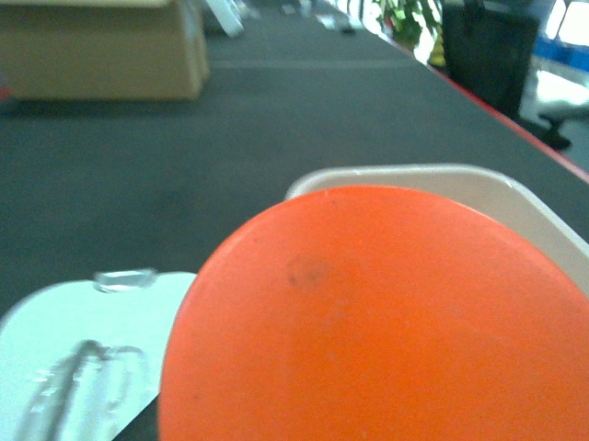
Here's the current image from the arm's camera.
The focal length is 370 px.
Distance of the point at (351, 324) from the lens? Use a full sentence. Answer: The range from the camera to the point at (351, 324) is 0.064 metres.
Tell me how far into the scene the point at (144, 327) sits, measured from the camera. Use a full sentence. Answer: As far as I can tell, the point at (144, 327) is 0.389 metres from the camera.
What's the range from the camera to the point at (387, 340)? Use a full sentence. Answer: The image puts the point at (387, 340) at a depth of 0.062 metres.
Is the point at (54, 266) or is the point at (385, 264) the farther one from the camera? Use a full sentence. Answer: Of the point at (54, 266) and the point at (385, 264), the more distant from the viewpoint is the point at (54, 266).
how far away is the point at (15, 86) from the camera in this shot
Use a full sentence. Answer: Seen from the camera, the point at (15, 86) lies at a depth of 0.924 metres.
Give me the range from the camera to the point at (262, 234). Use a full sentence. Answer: The image puts the point at (262, 234) at a depth of 0.077 metres.
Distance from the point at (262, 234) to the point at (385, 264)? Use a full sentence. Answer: The real-world distance between the point at (385, 264) and the point at (262, 234) is approximately 0.025 metres.
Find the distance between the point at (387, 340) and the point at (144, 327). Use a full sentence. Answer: Going straight from the point at (387, 340) to the point at (144, 327) covers 0.383 metres.
